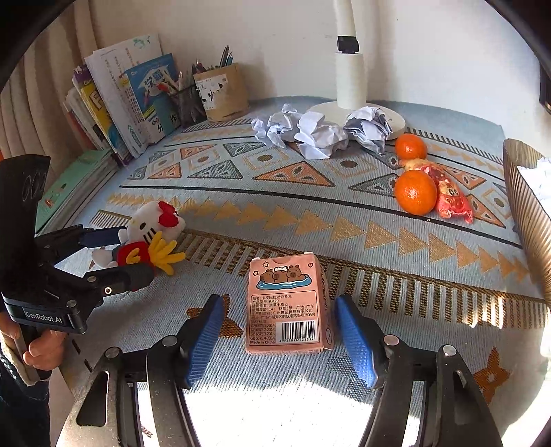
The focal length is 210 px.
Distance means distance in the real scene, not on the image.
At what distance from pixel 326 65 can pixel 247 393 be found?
18.75 inches

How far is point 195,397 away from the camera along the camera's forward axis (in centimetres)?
9.9

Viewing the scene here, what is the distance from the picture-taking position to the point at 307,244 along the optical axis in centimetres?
15.6

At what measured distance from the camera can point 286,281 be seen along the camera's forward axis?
0.117 metres

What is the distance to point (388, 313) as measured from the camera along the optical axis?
11.4 centimetres

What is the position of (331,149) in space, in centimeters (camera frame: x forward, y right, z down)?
(21.0, 5.8, -10.3)

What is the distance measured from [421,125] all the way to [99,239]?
1.593 ft

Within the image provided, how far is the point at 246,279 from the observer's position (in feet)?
0.484

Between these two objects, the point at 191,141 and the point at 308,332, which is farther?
the point at 191,141

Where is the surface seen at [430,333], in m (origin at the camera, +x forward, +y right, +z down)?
(0.099, 0.095, 0.055)

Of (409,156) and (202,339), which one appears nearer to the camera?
(202,339)

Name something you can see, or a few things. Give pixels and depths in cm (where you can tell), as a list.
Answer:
- books [116,102]
- pink card box [287,304]: 10.9 cm

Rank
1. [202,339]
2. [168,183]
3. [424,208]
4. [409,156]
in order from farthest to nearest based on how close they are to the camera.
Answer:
[168,183] → [409,156] → [424,208] → [202,339]

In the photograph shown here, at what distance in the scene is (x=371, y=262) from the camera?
0.138 meters

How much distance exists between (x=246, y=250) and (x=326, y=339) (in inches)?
3.63

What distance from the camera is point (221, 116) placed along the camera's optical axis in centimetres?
36.1

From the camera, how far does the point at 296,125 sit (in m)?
0.237

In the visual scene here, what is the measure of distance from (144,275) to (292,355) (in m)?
0.115
